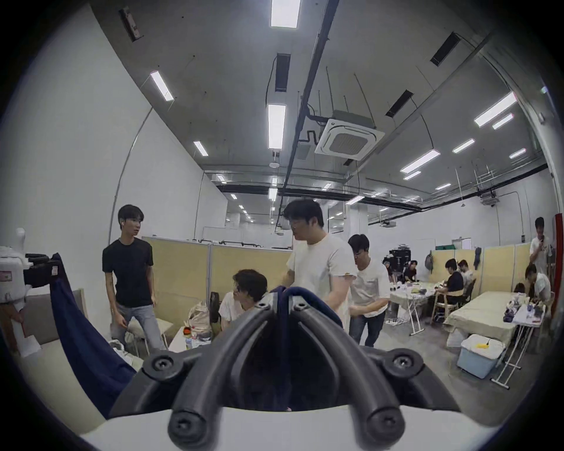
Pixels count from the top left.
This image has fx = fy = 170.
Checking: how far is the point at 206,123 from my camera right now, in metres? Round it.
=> 4.58 m.
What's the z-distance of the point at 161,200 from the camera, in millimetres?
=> 2153 mm.
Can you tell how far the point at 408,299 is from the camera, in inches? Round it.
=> 94 in.
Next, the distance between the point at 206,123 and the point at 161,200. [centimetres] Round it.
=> 397 cm.
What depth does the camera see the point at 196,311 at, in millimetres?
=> 1594 mm.
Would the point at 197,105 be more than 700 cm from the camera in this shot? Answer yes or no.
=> No.
